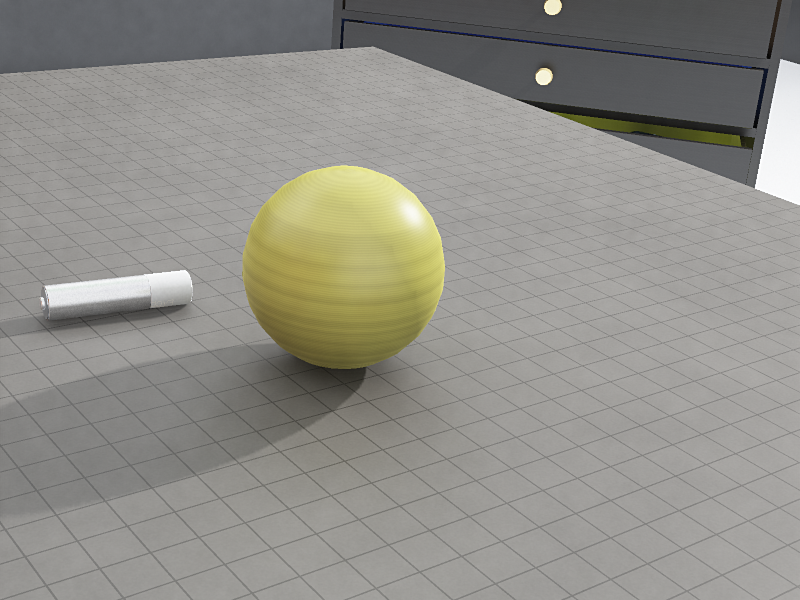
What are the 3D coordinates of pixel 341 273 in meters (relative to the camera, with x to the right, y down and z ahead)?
(-0.015, -0.007, 0.324)

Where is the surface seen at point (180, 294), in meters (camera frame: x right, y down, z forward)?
(-0.067, -0.002, 0.383)

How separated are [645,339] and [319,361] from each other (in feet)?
0.36

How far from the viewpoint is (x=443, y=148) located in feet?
1.88

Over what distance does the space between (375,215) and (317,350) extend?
4.0 centimetres

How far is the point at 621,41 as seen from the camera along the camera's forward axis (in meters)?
1.98

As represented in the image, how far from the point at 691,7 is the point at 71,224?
1.66 meters

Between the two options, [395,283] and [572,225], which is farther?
[572,225]

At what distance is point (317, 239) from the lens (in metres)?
0.33

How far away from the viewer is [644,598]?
0.27 m

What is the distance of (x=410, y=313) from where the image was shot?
33.5 centimetres

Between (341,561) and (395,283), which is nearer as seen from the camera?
(341,561)

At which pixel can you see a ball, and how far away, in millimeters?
(343, 267), 324 millimeters

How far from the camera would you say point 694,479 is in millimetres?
316

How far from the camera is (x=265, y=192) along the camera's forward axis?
0.49 m

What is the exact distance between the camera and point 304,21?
3785mm

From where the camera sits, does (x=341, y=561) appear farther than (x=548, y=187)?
No

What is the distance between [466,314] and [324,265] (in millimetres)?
87
